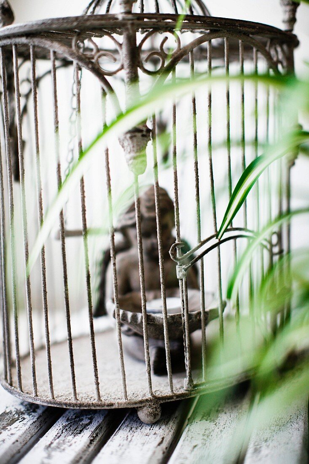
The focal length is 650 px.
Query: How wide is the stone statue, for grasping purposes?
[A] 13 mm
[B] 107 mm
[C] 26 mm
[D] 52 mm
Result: B
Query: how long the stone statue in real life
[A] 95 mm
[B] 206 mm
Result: B
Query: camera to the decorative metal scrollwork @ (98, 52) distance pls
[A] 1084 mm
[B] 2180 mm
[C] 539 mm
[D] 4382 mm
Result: C
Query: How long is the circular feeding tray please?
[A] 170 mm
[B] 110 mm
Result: B
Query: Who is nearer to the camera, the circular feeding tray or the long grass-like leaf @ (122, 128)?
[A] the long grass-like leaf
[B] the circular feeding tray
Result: A
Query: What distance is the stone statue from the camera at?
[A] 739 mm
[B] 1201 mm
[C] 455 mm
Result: A
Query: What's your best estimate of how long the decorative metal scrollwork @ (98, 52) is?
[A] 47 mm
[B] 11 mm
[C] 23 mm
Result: A
